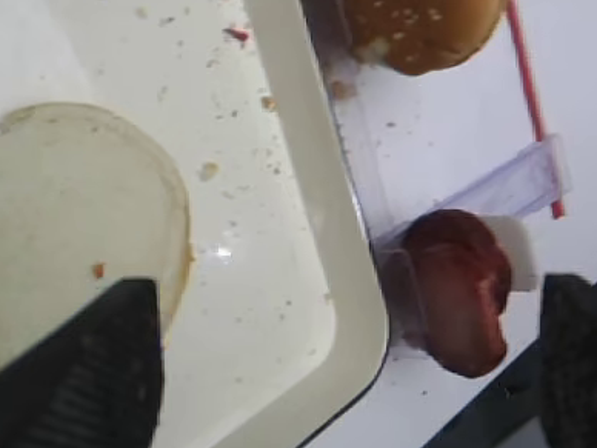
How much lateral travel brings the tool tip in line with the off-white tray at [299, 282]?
2.0 centimetres to the left
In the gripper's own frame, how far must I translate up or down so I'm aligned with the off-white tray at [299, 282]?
10.1 centimetres down
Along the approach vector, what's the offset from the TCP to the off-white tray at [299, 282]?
roughly 18.2 centimetres
